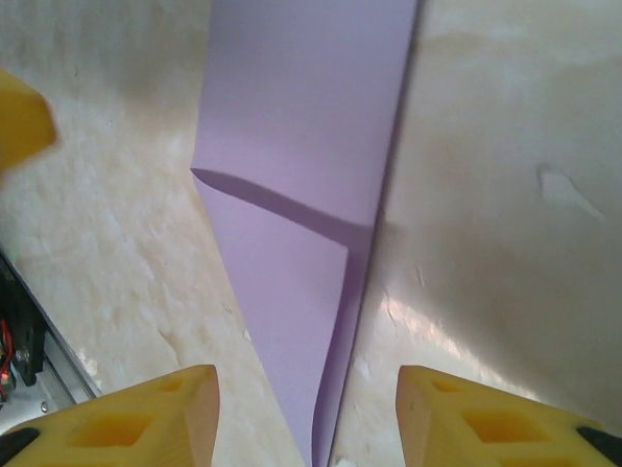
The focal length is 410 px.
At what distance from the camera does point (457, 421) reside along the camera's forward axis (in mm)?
67

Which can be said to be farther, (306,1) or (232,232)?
(232,232)

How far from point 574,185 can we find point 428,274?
4.2 centimetres

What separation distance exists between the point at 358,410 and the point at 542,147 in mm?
97

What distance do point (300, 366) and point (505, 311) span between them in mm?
77

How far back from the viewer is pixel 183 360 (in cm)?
20.5

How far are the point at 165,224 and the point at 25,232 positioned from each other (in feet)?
0.765

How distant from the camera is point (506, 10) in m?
0.098

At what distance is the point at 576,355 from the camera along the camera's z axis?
0.313 feet

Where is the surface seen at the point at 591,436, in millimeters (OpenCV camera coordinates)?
(43, 31, 63)

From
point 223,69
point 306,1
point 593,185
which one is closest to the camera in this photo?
point 593,185

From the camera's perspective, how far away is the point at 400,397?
92 mm

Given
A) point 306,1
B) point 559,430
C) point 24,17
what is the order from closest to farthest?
point 559,430 < point 306,1 < point 24,17

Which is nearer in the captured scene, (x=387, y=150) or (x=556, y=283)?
(x=556, y=283)

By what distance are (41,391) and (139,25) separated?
0.316m

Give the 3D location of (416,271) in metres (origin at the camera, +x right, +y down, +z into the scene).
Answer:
(0.031, 0.011, 0.119)

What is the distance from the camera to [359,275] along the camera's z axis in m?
0.132

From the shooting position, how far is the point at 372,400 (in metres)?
0.133

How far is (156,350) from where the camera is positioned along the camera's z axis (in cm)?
22.1

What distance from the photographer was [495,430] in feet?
0.239

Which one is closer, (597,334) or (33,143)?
(597,334)

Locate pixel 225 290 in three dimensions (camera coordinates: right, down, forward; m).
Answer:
(-0.037, 0.025, 0.178)

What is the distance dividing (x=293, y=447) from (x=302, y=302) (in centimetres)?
5.9
